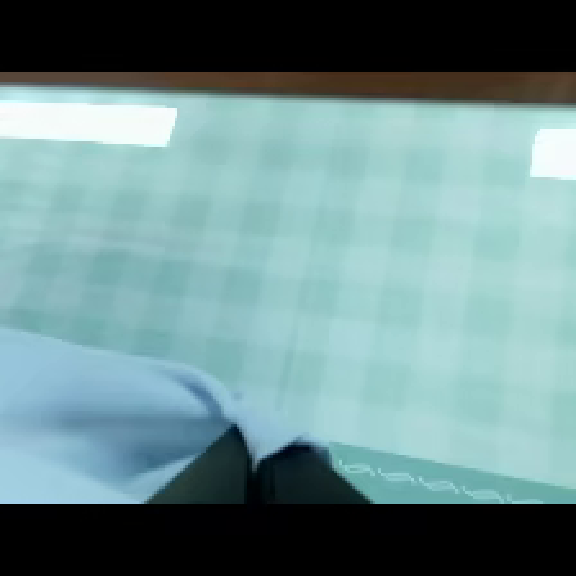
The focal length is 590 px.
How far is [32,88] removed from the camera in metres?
0.772

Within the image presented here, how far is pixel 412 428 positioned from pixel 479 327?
114 millimetres

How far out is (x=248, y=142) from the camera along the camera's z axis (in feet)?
2.209

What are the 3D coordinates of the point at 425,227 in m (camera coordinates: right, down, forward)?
(0.177, -0.093, 0.595)

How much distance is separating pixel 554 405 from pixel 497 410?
4.6cm

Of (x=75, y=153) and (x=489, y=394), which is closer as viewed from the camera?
(x=489, y=394)

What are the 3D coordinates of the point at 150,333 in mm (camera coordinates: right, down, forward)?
(-105, 14, 620)

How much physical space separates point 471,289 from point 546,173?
0.468 ft

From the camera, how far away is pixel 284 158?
0.657 meters

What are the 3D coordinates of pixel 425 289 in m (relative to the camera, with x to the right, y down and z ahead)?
(0.171, -0.030, 0.573)

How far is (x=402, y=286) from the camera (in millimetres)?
580

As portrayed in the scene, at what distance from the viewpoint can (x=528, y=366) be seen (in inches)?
20.76

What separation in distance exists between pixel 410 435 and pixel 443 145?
12.11 inches

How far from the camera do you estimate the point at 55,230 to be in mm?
690

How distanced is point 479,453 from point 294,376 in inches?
6.97

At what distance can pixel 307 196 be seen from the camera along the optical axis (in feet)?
2.085

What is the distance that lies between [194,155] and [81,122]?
0.542 ft

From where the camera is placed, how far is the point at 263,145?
2.191 feet

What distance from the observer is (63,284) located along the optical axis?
0.664 metres
